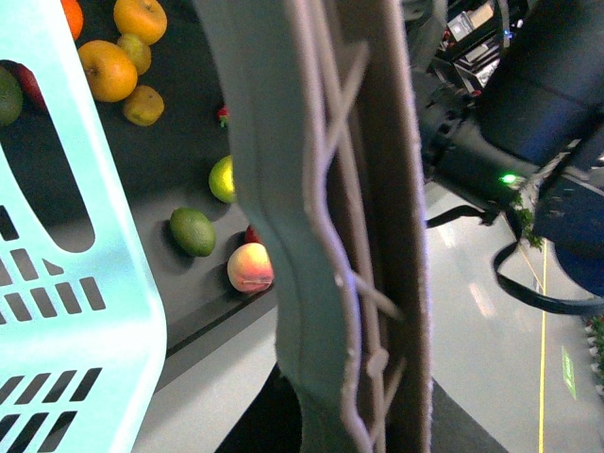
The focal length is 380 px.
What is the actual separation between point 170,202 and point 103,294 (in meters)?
0.360

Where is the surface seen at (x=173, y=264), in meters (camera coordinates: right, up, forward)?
(-0.182, -0.047, 0.534)

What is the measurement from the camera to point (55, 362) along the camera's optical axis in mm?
233

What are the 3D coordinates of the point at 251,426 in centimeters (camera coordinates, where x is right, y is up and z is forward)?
(-1.0, -3.7, 7.2)

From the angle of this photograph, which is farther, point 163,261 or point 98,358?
point 163,261

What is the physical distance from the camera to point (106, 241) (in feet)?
0.689

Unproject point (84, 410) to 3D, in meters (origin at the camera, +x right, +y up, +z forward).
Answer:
(-0.117, -0.097, 0.202)

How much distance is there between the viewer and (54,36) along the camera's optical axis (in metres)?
0.175

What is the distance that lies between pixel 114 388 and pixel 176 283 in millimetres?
325

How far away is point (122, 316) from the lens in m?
0.231

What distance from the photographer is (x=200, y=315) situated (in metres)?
0.533

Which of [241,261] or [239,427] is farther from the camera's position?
[241,261]

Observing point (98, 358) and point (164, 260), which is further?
point (164, 260)

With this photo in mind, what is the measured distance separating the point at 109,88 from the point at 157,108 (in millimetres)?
74

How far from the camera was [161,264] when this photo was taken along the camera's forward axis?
1.706 ft

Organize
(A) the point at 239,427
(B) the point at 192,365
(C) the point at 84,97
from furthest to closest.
(B) the point at 192,365, (C) the point at 84,97, (A) the point at 239,427

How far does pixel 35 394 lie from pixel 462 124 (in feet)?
0.950

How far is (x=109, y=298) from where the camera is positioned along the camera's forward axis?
0.746 ft

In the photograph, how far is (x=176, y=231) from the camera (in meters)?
0.530

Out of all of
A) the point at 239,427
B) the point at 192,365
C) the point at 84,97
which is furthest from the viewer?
the point at 192,365

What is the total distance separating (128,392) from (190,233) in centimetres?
34.2

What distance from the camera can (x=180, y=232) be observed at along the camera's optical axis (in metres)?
0.528

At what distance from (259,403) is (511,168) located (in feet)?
0.561
